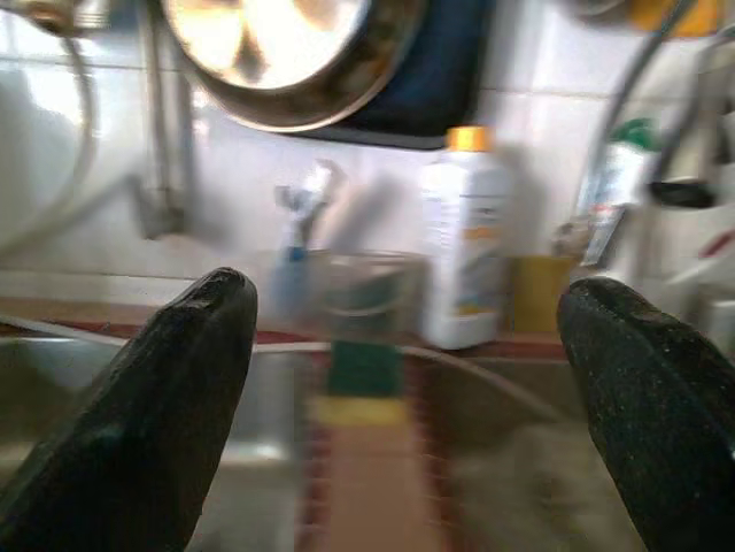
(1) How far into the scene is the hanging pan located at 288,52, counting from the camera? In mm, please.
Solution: Somewhere near 425 millimetres.
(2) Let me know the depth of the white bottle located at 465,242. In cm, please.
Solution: Somewhere near 45 centimetres.
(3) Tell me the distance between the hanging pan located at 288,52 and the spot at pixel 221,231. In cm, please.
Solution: Roughly 22 centimetres.
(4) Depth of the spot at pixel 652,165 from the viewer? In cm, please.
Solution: That's 33 centimetres.
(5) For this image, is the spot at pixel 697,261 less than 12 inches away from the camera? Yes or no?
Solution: No.
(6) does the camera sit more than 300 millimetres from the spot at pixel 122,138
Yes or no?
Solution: Yes.
